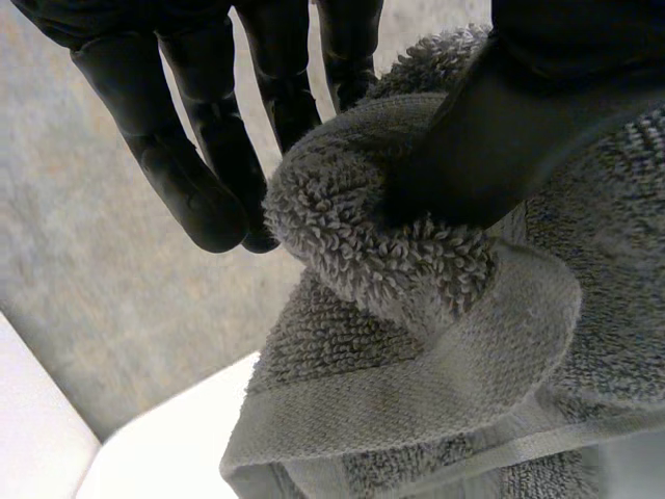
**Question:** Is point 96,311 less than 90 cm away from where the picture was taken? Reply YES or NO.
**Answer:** YES.

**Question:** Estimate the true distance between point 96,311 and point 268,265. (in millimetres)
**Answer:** Straight line: 282 mm.

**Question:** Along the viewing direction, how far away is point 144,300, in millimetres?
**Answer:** I'd estimate 662 mm.

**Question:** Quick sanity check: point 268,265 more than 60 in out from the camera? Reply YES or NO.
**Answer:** NO.

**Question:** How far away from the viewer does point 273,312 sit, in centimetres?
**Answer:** Around 71.5 cm.

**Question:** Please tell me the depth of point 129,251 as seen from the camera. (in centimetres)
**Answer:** Point 129,251 sits about 64.4 cm away.

